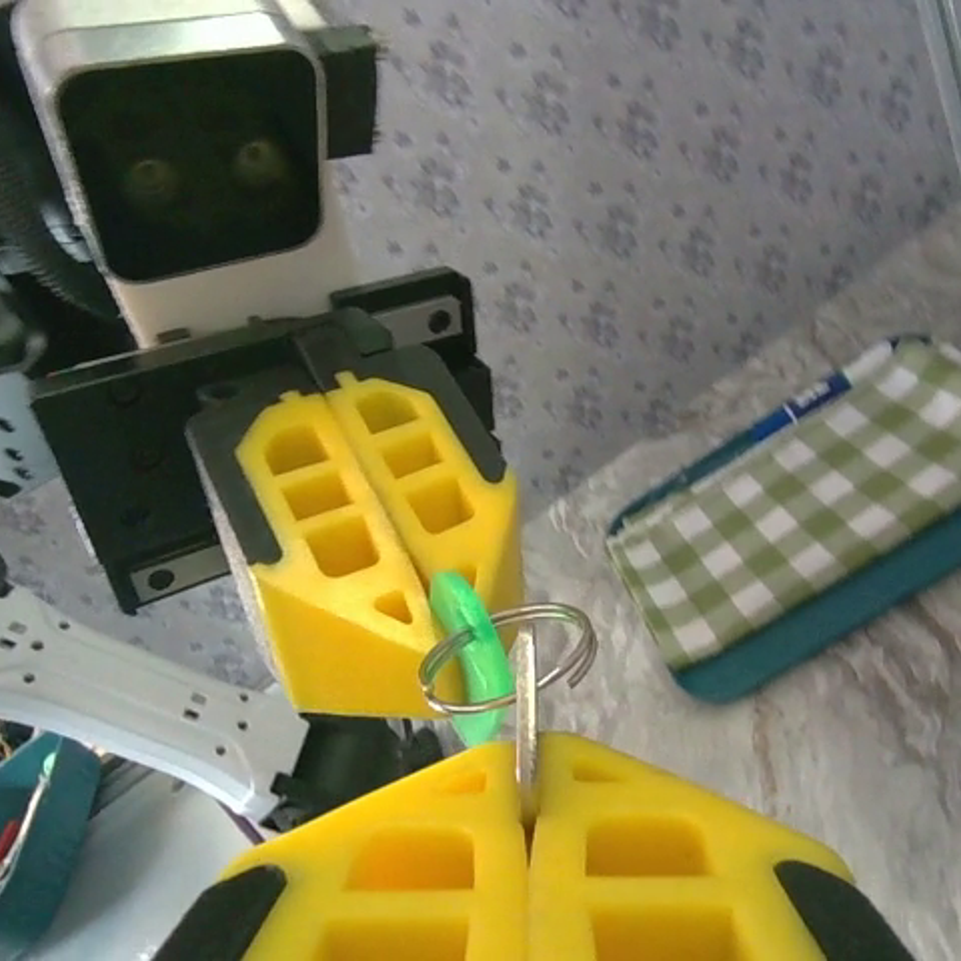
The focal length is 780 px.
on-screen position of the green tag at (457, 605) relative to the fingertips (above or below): above
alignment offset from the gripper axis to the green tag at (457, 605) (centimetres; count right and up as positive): [-1.0, 0.6]
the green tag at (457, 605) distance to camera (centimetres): 11.6
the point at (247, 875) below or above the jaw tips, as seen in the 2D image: below
